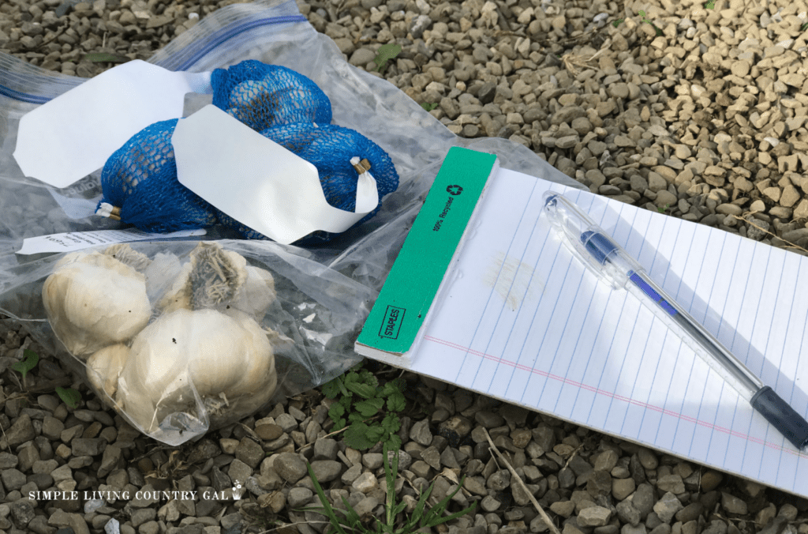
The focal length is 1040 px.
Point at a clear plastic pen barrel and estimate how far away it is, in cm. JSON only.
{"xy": [643, 289], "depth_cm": 40.4}
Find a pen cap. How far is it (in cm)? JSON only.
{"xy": [589, 241], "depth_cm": 41.6}
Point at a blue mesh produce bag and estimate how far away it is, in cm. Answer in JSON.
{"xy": [264, 113], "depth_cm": 46.4}
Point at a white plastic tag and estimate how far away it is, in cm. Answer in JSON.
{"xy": [259, 178], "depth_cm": 41.8}
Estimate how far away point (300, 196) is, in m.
0.418
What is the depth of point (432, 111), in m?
0.524
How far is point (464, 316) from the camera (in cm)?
40.9
